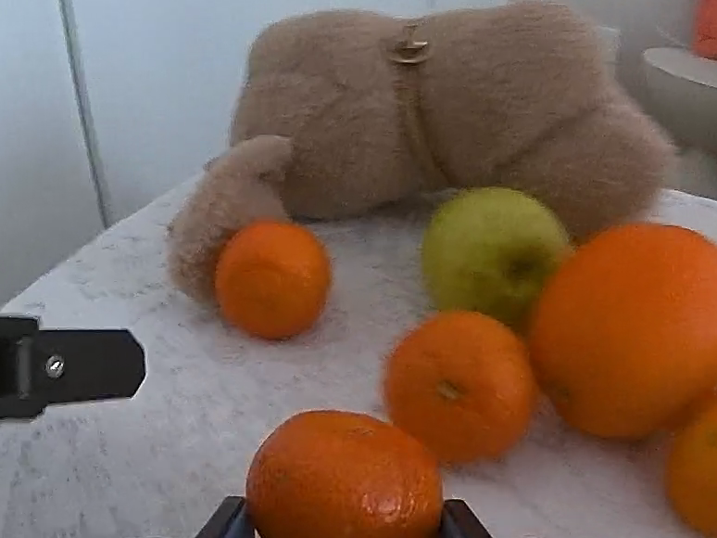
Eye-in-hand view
<question>To line the small orange at (274, 272) up vertically with the green fruit at (490, 250) in the picture, must the small orange at (274, 272) slide to the right?</question>
<answer>yes</answer>
<question>Someone told to hand over the left one of the green fruit at (490, 250) and the small orange at (274, 272), as seen in this photo, gives the green fruit at (490, 250). Was that wrong?</question>
<answer>yes</answer>
